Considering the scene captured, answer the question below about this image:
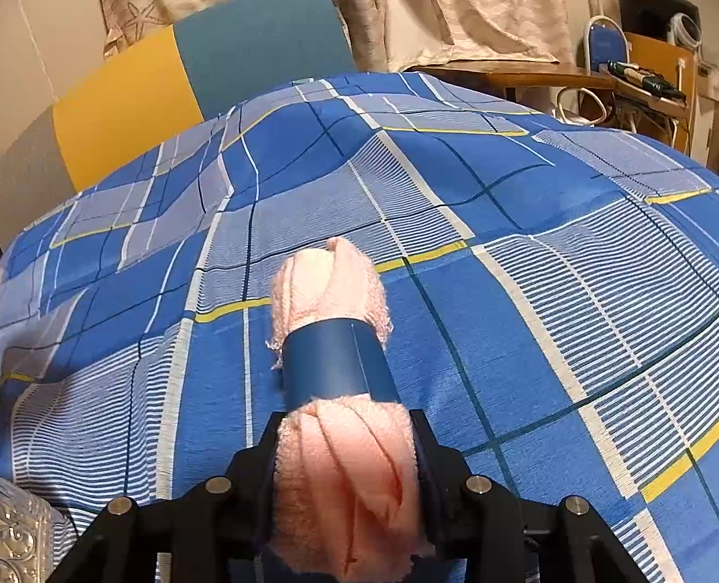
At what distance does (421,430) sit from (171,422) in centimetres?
11.9

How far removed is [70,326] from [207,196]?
21.8cm

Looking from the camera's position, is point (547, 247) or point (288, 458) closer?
point (288, 458)

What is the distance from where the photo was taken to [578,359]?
0.398ft

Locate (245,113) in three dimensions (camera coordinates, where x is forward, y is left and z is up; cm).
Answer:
(43.6, 16.3, 27.1)

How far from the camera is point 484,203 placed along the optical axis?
0.216 meters

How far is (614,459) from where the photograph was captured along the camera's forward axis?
0.284ft

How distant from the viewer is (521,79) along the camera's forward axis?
1.815 ft

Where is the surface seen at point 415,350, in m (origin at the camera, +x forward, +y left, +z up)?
(0.144, -0.024, -0.025)

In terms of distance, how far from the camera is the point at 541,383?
4.66 inches

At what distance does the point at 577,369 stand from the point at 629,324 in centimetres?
4.4

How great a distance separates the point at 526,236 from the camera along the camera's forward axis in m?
0.184

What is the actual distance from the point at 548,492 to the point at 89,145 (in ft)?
3.145

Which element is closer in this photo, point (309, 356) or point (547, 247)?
point (309, 356)

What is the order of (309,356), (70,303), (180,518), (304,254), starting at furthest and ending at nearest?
(70,303) → (304,254) → (309,356) → (180,518)

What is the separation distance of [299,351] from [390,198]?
16.8cm

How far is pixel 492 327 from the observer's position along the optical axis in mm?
144

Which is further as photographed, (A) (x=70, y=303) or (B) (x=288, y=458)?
(A) (x=70, y=303)

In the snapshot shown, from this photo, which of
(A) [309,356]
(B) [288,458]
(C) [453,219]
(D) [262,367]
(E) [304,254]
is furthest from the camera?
(C) [453,219]

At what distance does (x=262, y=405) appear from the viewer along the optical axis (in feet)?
0.451

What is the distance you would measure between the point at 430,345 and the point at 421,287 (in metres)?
0.037

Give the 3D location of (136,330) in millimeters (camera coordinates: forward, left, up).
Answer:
(195, 152, -23)

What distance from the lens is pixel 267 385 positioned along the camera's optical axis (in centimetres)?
14.5
